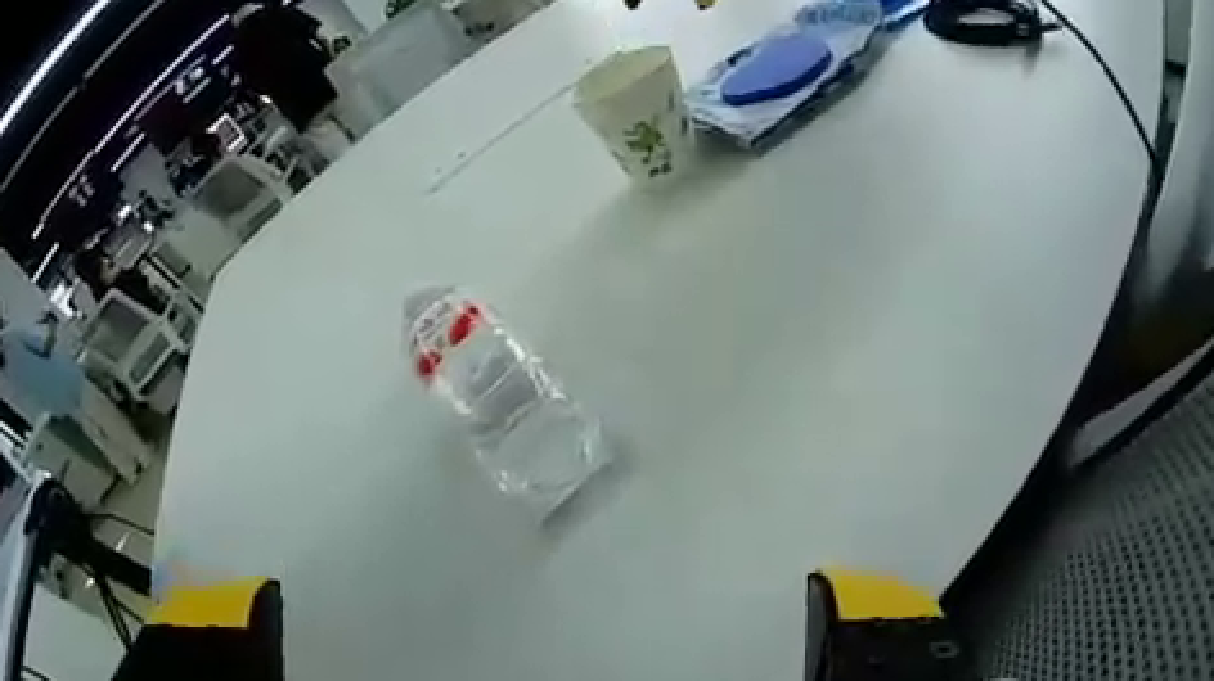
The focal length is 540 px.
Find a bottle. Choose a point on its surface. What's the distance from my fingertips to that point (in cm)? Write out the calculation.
Where the fingertips would meet: pixel (533, 552), depth ~ 12.4 cm
Bottle: pixel (500, 409), depth ~ 22.6 cm
Ahead = object depth - fingertip depth = 22.6 - 12.4 = 10.2 cm
Right of the fingertips ~ -1.6 cm
Down from the fingertips ~ -2.3 cm
Distance = sqrt(ahead**2 + right**2 + down**2) = sqrt(10.2**2 + (-1.6)**2 + (-2.3)**2) = 10.6 cm
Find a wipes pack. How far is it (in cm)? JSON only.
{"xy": [790, 75], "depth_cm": 33.1}
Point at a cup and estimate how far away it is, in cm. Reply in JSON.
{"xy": [634, 114], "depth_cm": 30.0}
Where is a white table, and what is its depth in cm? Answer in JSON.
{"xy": [911, 325], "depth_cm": 19.0}
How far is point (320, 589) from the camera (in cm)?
26.8
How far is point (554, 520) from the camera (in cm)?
22.7
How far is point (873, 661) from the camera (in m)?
0.06
